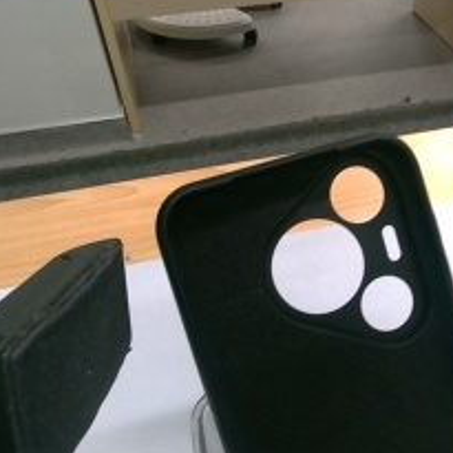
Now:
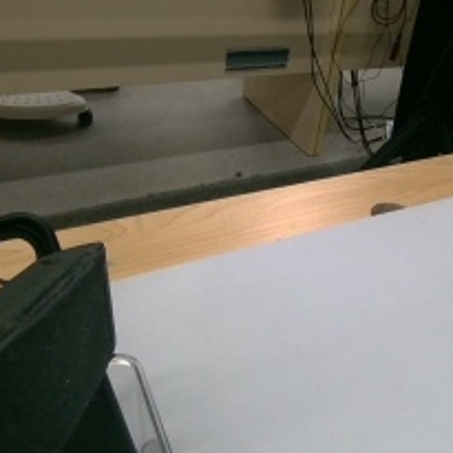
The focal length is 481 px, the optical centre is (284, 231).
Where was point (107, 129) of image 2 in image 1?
[271, 48]
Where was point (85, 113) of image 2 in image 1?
[251, 32]
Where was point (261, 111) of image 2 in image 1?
[433, 28]
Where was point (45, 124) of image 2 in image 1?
[213, 44]
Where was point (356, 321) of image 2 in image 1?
out of view
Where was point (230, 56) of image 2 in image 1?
out of view
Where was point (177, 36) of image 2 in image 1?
out of view
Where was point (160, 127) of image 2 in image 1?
[324, 46]
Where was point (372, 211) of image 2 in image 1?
out of view
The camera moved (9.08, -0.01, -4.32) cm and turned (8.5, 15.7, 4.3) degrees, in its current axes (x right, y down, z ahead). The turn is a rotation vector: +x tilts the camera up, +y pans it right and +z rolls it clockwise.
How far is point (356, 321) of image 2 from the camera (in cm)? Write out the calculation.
In image 1: out of view, so can't triangulate
Estimated depth ≈ 34.0 cm
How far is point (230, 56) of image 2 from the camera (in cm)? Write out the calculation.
In image 1: out of view, so can't triangulate
Estimated depth ≈ 143.5 cm
